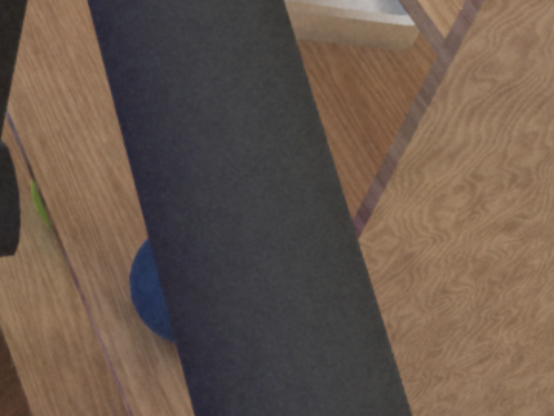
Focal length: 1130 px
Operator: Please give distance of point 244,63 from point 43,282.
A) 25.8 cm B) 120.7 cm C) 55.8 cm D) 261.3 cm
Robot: C
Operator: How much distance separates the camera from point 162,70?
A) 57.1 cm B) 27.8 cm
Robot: B
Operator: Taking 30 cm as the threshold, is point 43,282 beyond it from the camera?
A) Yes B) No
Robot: A
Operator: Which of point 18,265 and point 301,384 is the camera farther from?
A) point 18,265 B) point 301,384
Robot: A
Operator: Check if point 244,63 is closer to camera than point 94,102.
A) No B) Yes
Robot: B
